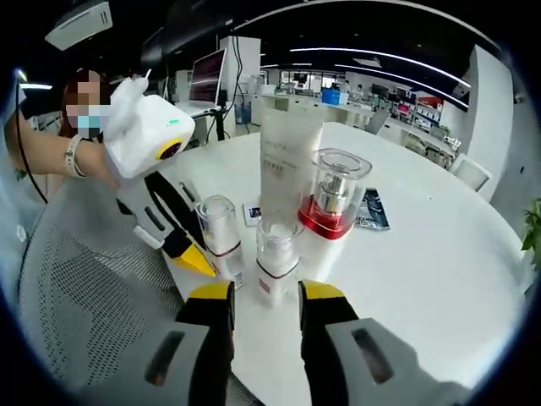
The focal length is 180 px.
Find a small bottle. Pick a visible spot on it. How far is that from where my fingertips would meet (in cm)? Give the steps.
Where the fingertips would meet: at (282, 274), depth ≈ 12.8 cm
Small bottle: at (215, 211), depth ≈ 13.3 cm
Ahead = object depth − fingertip depth = 13.3 − 12.8 = 0.5 cm
Right of the fingertips ≈ -5.2 cm
Down from the fingertips ≈ -4.8 cm
Total distance = √(ahead² + right² + down²) = √(0.5² + (-5.2)² + (-4.8)²) = 7.1 cm
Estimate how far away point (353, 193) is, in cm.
10.3
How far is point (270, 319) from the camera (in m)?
0.168
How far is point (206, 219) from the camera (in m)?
0.127
